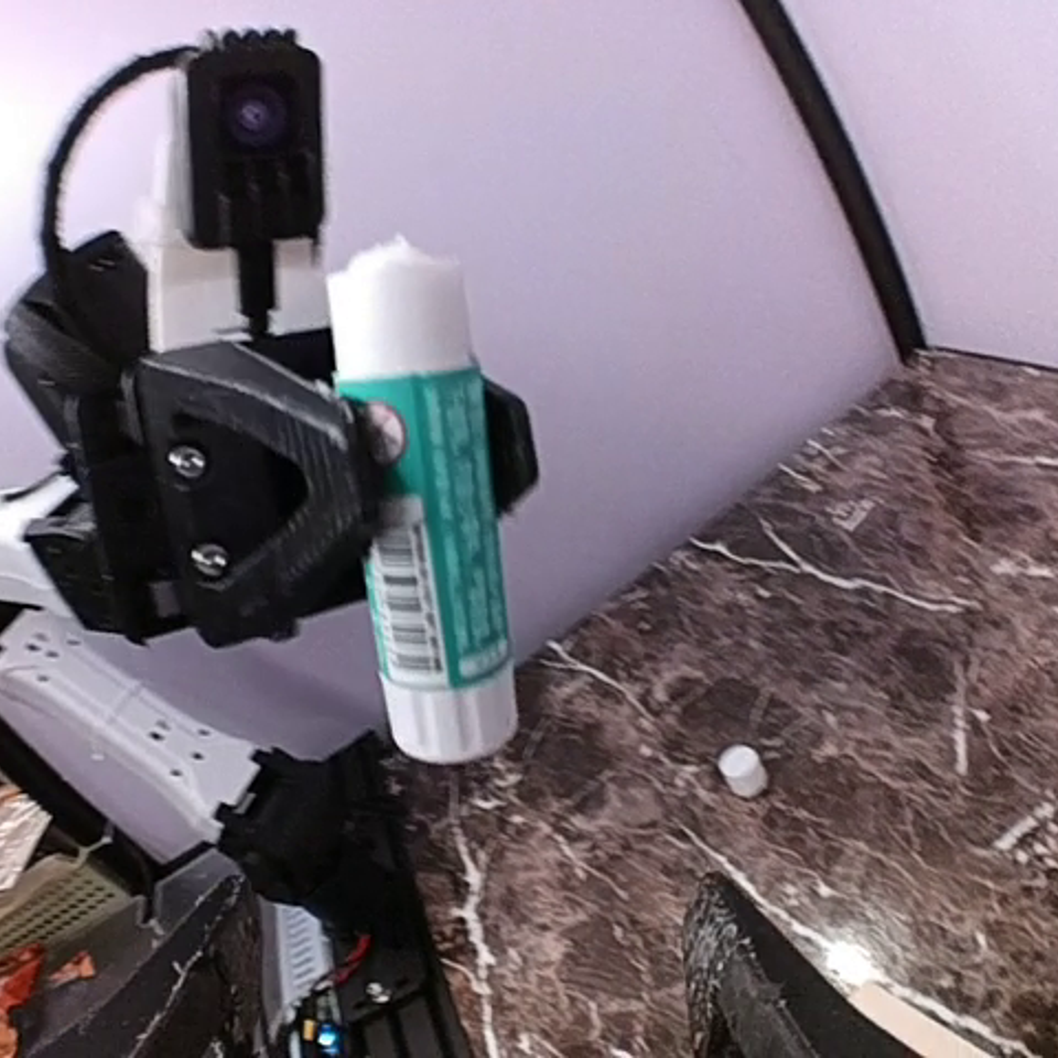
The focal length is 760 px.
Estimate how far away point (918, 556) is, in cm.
49.2
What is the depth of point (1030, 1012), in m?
0.22
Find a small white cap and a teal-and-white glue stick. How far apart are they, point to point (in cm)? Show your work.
Small white cap: at (741, 765), depth ≈ 42.3 cm
Teal-and-white glue stick: at (397, 307), depth ≈ 10.7 cm
Offset across the image ≈ 24.8 cm
Depth offset = 42.3 − 10.7 = 31.6 cm
Total distance = √(offset across the image² + depth offset²) = √(24.8² + 31.6²) = 40.2 cm
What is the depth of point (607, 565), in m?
0.71
